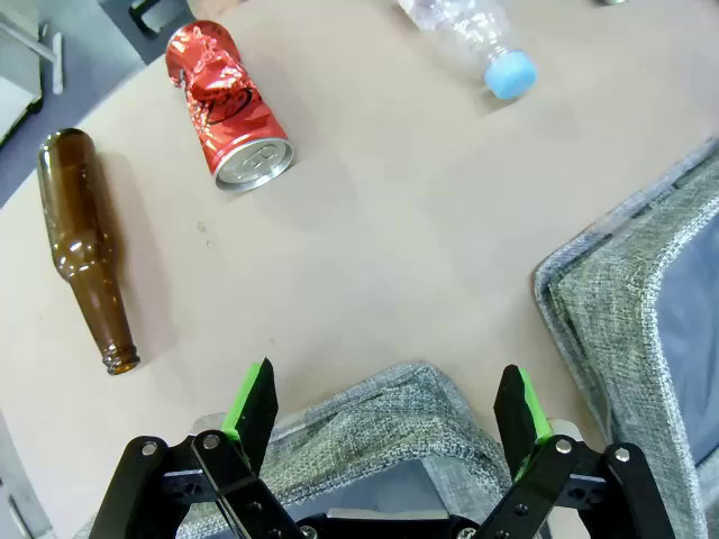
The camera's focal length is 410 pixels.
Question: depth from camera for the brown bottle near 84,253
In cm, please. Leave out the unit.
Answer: 24.5

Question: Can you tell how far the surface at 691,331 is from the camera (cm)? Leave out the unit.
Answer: 20.4

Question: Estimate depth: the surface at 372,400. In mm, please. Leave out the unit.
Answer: 215

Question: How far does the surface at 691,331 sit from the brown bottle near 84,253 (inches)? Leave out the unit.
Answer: 16.6

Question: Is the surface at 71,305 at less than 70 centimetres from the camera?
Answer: Yes

